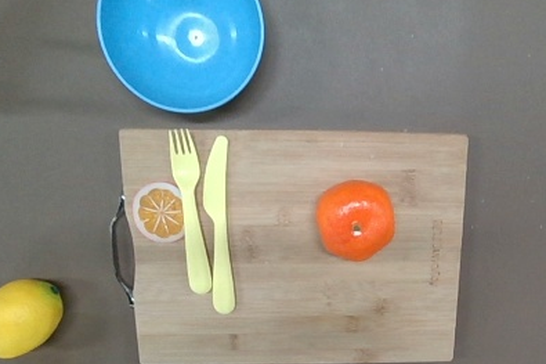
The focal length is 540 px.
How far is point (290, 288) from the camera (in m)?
0.541
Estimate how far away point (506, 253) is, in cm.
56.4
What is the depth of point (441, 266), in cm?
54.7
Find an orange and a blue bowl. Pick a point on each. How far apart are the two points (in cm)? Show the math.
Orange: at (354, 211), depth ≈ 46.9 cm
Blue bowl: at (179, 7), depth ≈ 46.4 cm
Gap across the image ≈ 23.4 cm
Depth gap = 46.9 − 46.4 = 0.5 cm
Total distance = √(gap across the image² + depth gap²) = √(23.4² + 0.5²) = 23.4 cm
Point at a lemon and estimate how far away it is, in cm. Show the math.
Position in the image: (15, 317)
Opposite edges: (0, 289), (33, 348)
Size in the image = √((33 − 0)² + (348 − 289)²) = 68 px
Real size ≈ 6.2 cm
Depth = focal length × real size ÷ size in the image = 540 × 6.2 ÷ 68 = 49.2 cm
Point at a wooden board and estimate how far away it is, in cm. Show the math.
Position in the image: (311, 307)
Opposite edges: (134, 247), (460, 247)
Size in the image = 460 − 134 = 326 px
Real size ≈ 32.1 cm
Depth = focal length × real size ÷ size in the image = 540 × 32.1 ÷ 326 = 53.2 cm
